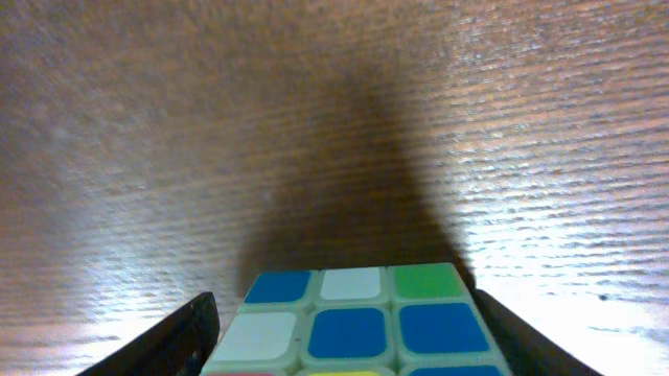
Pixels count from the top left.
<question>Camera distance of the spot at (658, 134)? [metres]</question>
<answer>0.082 m.</answer>
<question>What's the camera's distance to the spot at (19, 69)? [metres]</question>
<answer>0.091 m.</answer>
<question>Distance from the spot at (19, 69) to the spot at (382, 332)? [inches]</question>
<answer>4.5 in.</answer>
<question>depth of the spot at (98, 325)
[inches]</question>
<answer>4.4 in.</answer>
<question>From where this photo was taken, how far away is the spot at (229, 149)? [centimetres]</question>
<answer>9.2 cm.</answer>
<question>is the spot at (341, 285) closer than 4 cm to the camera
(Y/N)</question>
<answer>N.</answer>
